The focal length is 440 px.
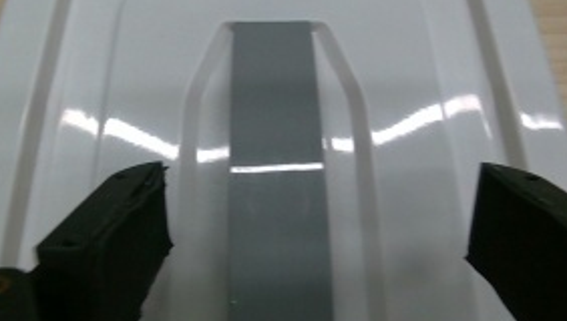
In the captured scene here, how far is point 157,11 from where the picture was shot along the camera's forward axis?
0.485ft

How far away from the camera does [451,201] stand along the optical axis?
133mm

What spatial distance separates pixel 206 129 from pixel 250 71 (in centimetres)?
2.3

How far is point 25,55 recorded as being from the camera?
138mm

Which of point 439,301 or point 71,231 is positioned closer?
point 71,231

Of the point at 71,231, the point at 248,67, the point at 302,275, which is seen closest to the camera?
the point at 71,231

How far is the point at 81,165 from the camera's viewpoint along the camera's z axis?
0.427ft

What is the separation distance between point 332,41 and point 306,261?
0.073 meters

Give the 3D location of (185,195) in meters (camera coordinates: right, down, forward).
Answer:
(-0.029, 0.011, 0.130)

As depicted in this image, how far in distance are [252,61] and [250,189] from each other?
1.64 inches

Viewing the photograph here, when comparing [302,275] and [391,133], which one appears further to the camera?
[391,133]

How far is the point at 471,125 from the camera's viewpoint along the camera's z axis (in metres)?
0.138

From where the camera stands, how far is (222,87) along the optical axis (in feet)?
0.465

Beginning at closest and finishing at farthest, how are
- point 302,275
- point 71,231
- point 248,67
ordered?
point 71,231 → point 302,275 → point 248,67

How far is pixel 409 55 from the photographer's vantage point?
0.145m

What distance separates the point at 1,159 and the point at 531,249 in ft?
0.445

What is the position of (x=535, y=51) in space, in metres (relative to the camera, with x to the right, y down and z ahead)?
(0.083, -0.036, 0.143)

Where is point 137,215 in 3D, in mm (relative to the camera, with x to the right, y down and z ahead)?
(-25, 10, 76)

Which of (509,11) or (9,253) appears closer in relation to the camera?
(9,253)

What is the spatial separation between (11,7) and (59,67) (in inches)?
1.06

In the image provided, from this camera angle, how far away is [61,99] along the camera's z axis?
13.7 centimetres

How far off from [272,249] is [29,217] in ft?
0.232

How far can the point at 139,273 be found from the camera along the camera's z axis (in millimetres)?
77
